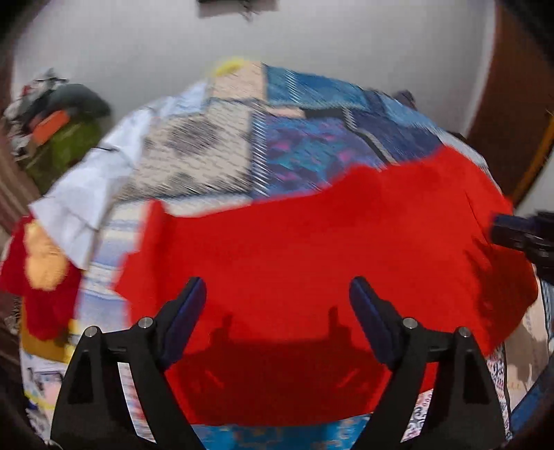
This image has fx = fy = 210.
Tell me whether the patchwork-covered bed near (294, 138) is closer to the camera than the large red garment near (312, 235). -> No.
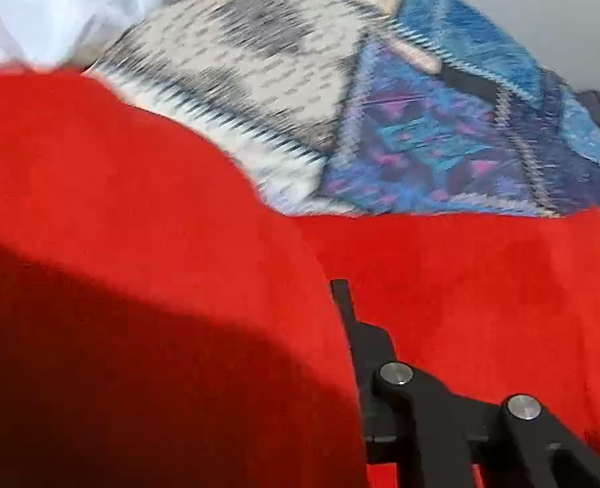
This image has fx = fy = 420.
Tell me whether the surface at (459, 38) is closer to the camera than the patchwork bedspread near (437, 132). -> No.
